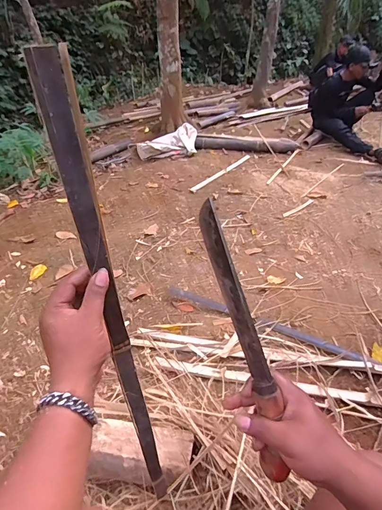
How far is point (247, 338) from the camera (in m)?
0.384
